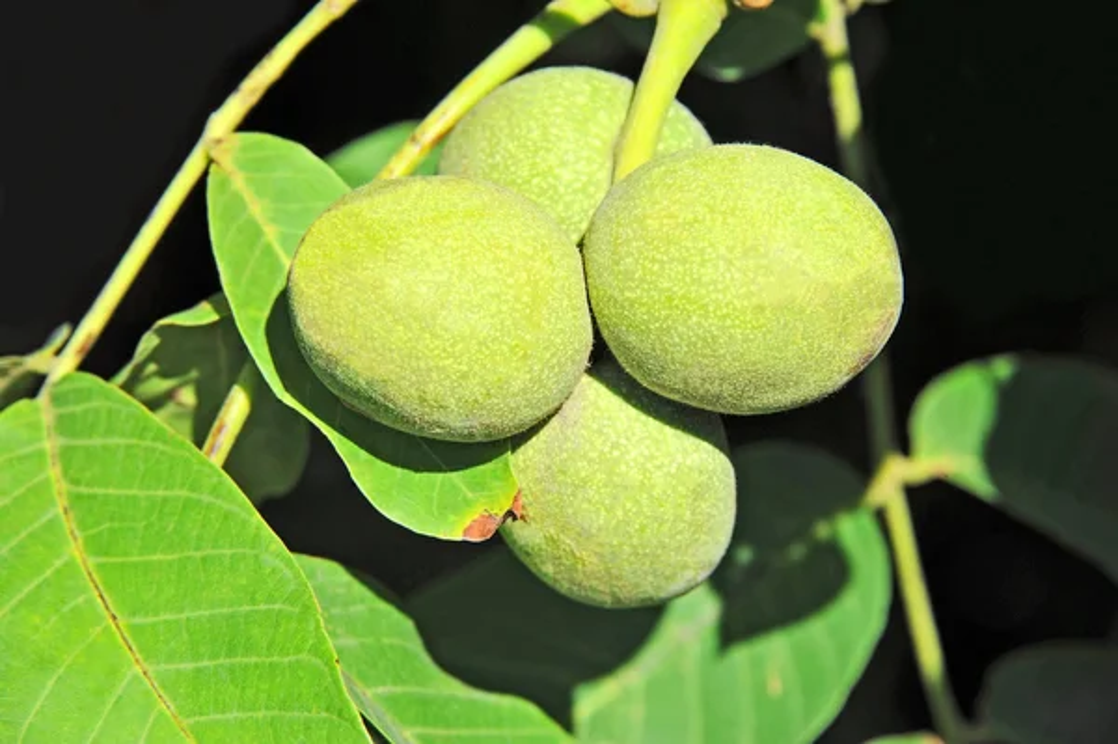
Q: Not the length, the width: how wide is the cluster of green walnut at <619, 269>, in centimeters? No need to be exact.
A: 9 cm
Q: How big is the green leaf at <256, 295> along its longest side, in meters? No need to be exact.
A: 0.07 m
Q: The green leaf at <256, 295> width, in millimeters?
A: 33 mm
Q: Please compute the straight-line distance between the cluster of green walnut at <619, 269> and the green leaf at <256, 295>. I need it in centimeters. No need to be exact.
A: 6 cm
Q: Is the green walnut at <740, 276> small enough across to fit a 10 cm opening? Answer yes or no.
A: yes
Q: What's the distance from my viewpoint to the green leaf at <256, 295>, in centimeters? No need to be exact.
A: 35 cm
